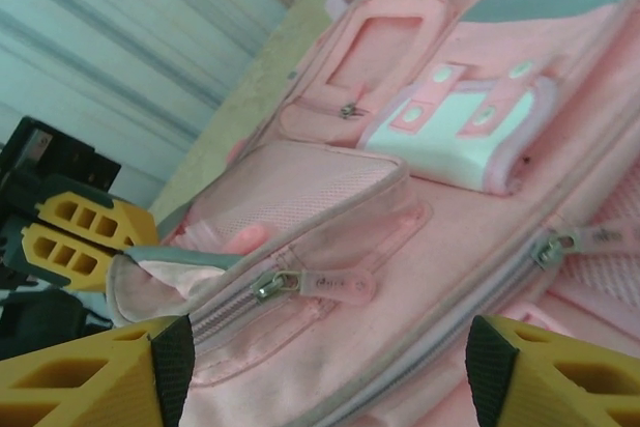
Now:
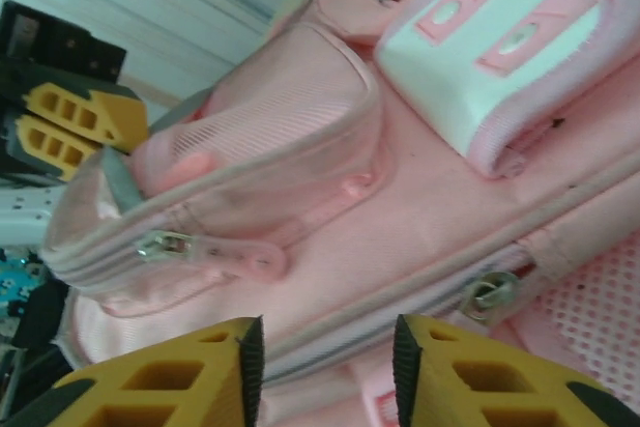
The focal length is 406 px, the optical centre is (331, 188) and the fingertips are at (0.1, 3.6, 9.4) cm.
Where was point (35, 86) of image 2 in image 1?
[53, 195]
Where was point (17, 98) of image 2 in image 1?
[28, 207]
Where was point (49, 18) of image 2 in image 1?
[60, 133]
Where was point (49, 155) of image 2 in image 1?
[56, 264]
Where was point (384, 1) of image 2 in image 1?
[348, 117]
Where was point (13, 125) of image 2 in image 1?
[18, 235]
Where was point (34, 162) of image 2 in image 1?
[36, 272]
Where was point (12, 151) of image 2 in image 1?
[10, 262]
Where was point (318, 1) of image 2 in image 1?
[281, 125]
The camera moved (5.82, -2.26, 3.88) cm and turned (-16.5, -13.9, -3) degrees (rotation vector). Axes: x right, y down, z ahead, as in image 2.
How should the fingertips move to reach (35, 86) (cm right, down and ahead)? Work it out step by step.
Match in image 1: (53, 195)
Lens distortion: small
With the camera's turn undone = (53, 195) rotated by (16.5, 13.9, 3) degrees = (175, 70)
Shift in x = 175 - 35 = 140 px
Pixels from centre = 175 - 331 = -156 px
Depth = (focal length * move right - pixels from centre * move ahead) / shift = (406 * 5.82 - (-156) * 3.88) / 140 = (2362.92 - (-605.28)) / 140 = 2968.2 / 140 = 21.2 cm
Right of the camera ≈ -15.7 cm
Down from the camera ≈ -5.4 cm
From the fingertips = (right, down, depth) - fingertips = (-15.7, -5.4, 21.2) - (0.1, 3.6, 9.4) = (-15.8, -9.0, 11.8) cm
Would the fingertips close on that exact spot? no
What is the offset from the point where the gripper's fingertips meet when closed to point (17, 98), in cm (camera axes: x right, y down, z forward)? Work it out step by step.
Match in image 1: (28, 207)
Lens distortion: small
With the camera's turn undone = (28, 207) rotated by (16.5, 13.9, 3) degrees = (156, 81)
Shift in x = 156 - 17 = 139 px
Pixels from centre = 156 - 331 = -175 px
Depth = (focal length * move right - pixels from centre * move ahead) / shift = (406 * 5.82 - (-175) * 3.88) / 139 = (2362.92 - (-679)) / 139 = 3041.92 / 139 = 21.9 cm
Right of the camera ≈ -17.2 cm
Down from the camera ≈ -4.9 cm
From the fingertips = (right, down, depth) - fingertips = (-17.2, -4.9, 21.9) - (0.1, 3.6, 9.4) = (-17.3, -8.5, 12.5) cm
Would the fingertips close on that exact spot? no
